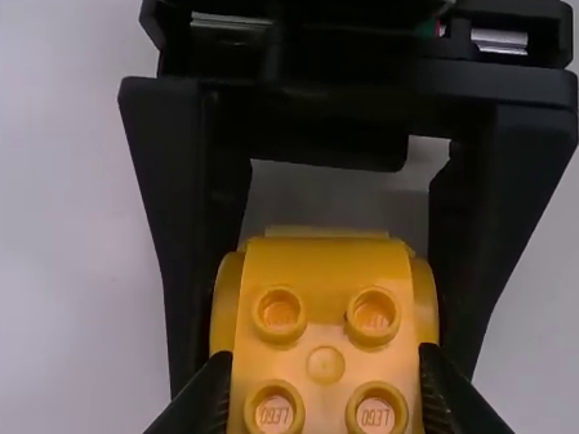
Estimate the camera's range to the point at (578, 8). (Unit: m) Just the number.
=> 0.231
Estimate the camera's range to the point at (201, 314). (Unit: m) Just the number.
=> 0.120
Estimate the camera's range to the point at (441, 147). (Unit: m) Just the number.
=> 0.186
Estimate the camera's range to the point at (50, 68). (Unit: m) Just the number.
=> 0.215
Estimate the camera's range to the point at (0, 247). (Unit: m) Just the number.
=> 0.169
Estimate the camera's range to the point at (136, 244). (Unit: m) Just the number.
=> 0.168
